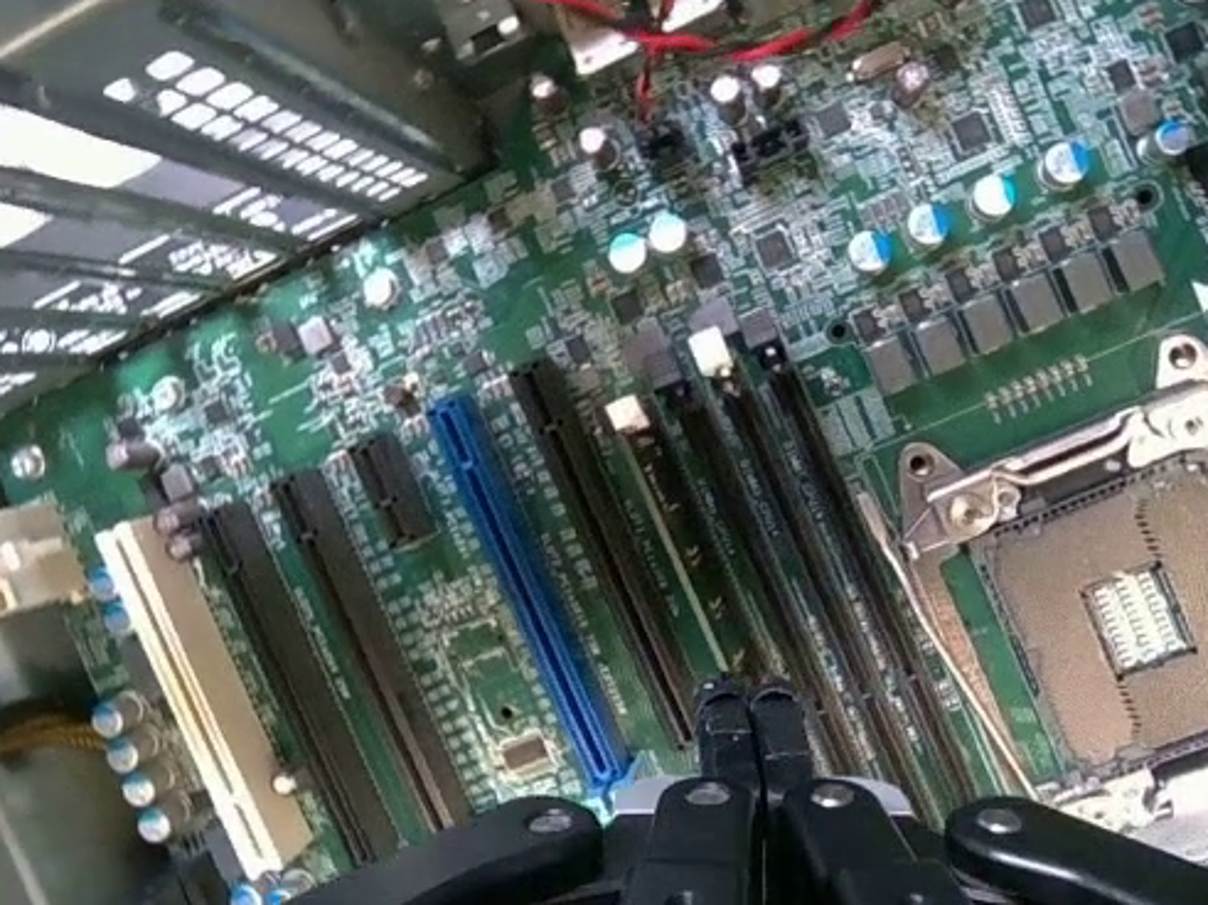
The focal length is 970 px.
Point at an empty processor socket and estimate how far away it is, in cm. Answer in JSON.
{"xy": [1132, 608], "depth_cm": 19.9}
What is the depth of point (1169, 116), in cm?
19.1
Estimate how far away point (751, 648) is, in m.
0.209
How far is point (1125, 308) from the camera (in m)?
0.195
